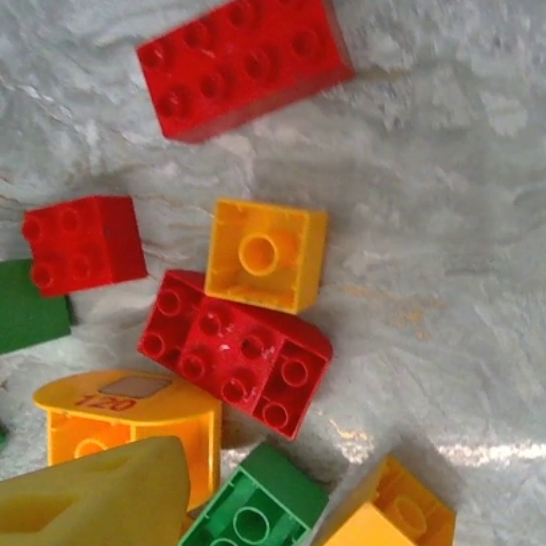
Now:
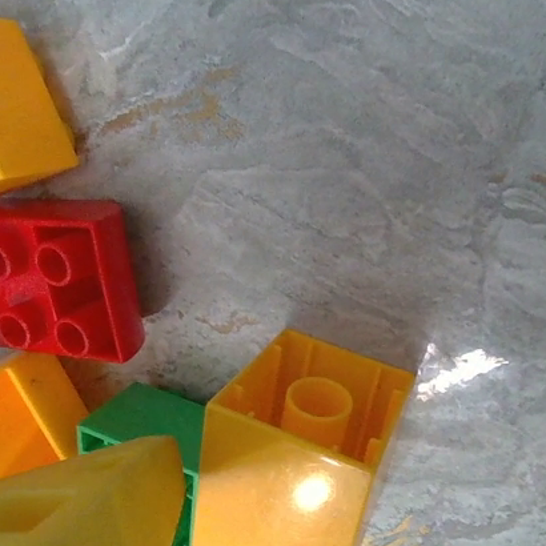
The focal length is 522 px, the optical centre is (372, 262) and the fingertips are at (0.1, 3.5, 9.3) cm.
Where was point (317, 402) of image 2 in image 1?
[408, 516]
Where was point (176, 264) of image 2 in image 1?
[336, 383]
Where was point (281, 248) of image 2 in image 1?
[414, 409]
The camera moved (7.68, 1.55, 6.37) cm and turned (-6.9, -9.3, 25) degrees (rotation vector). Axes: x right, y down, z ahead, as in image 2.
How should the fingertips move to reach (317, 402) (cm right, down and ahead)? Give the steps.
Same point in image 1: (408, 516)
Lens distortion: small
With the camera's turn undone = (408, 516) rotated by (6.9, 9.3, -25) degrees = (580, 396)
Disparity in x = 580 − 317 = 263 px
Pixels from centre = 580 − 372 = 208 px
Depth = (focal length × move right − pixels from centre × move ahead) / disparity = (522 × 7.68 − 208 × 6.37) / 263 = (4008.96 − 1324.96) / 263 = 2684 / 263 = 10.2 cm
Right of the camera = (x − centre x) × depth / focal length = (317 − 372) × 10.2 / 522 = -1.1 cm
Down from the camera = (y − centre y) × depth / focal length = (402 − 262) × 10.2 / 522 = 2.7 cm
Offset = (right, down, depth) − fingertips = (-1.1, 2.7, 10.2) − (0.1, 3.5, 9.3) = (-1.2, -0.8, 0.9) cm
Between the fingers? maybe
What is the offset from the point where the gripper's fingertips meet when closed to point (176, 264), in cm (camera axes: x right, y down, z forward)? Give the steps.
Same point in image 1: (336, 383)
Lens distortion: small
With the camera's turn undone = (336, 383) rotated by (6.9, 9.3, -25) degrees = (459, 307)
Disparity in x = 459 − 176 = 283 px
Pixels from centre = 459 − 372 = 87 px
Depth = (focal length × move right − pixels from centre × move ahead) / disparity = (522 × 7.68 − 87 × 6.37) / 283 = (4008.96 − 554.19) / 283 = 3454.77 / 283 = 12.2 cm
Right of the camera = (x − centre x) × depth / focal length = (176 − 372) × 12.2 / 522 = -4.6 cm
Down from the camera = (y − centre y) × depth / focal length = (264 − 262) × 12.2 / 522 = 0.0 cm
Offset = (right, down, depth) − fingertips = (-4.6, 0.0, 12.2) − (0.1, 3.5, 9.3) = (-4.7, -3.5, 2.9) cm
Between the fingers? no
